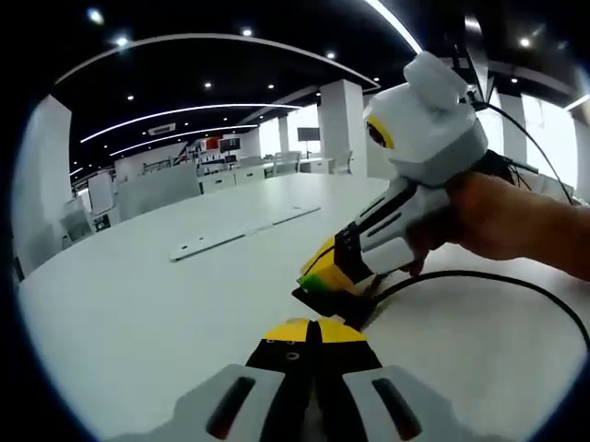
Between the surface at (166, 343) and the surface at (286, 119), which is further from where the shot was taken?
the surface at (286, 119)
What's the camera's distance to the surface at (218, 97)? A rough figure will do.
3.7 m
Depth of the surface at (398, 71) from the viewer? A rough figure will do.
2.8 m
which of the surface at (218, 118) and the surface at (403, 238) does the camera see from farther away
the surface at (218, 118)
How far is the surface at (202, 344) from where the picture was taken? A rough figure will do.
0.1 m
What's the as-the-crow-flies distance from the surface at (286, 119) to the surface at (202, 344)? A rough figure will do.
6.9 m
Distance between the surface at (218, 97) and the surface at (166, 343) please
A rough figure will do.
5.4 m
